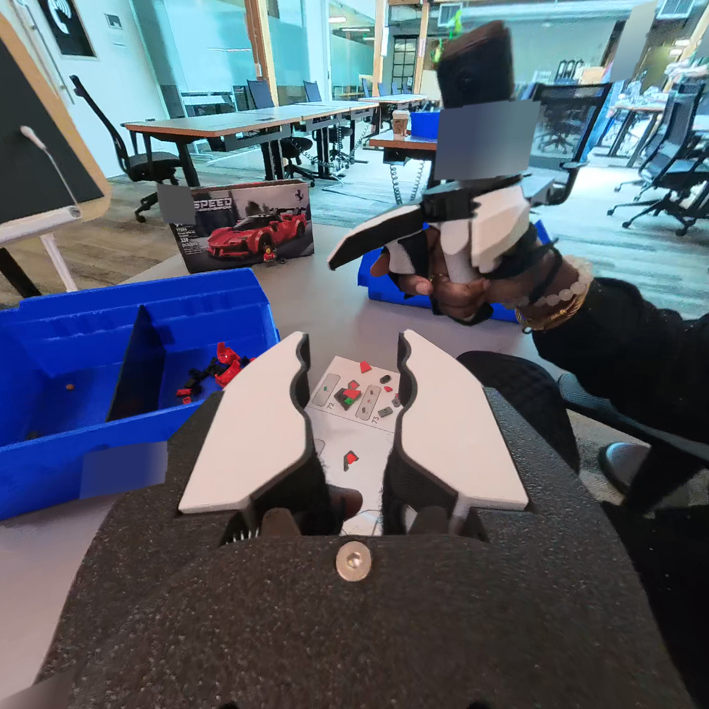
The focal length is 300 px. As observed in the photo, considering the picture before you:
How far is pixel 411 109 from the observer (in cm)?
429.8

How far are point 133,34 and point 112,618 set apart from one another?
6.23 m

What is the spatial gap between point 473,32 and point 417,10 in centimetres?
732.8

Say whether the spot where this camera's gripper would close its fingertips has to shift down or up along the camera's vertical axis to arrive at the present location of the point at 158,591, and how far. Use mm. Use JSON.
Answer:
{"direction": "down", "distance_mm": 46}

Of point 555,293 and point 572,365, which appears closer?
point 555,293

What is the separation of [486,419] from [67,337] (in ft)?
1.55

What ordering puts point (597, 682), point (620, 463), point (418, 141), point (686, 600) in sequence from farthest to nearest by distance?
1. point (418, 141)
2. point (620, 463)
3. point (686, 600)
4. point (597, 682)

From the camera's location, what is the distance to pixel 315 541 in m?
0.05

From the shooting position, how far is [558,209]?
3.12 meters

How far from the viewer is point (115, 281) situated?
1970 mm

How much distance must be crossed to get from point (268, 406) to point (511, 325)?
0.48 m

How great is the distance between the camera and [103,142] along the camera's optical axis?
12.477 feet

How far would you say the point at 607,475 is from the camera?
101.1cm

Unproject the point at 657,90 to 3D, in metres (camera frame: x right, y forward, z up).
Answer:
(4.361, 4.276, 3.793)

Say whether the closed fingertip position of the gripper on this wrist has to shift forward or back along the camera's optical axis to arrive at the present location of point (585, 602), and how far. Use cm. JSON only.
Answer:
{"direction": "back", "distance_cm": 9.7}

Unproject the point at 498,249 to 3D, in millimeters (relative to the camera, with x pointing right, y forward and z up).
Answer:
(67, 139, 49)

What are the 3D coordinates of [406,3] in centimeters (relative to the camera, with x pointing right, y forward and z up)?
(86.0, 489.7, 577.8)

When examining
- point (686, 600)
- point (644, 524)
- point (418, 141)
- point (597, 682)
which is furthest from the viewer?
point (418, 141)

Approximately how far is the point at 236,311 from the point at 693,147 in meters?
4.07

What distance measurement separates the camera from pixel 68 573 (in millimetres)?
230

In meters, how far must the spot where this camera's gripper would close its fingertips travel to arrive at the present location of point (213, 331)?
0.34

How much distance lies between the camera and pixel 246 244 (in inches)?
23.80

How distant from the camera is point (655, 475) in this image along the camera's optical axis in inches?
16.34

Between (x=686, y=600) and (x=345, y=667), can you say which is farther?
(x=686, y=600)

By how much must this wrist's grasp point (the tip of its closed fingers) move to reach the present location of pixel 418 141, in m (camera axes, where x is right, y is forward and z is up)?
(0.333, 1.393, 1.093)

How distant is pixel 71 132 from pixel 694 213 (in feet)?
14.12

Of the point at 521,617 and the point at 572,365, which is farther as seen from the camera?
the point at 572,365
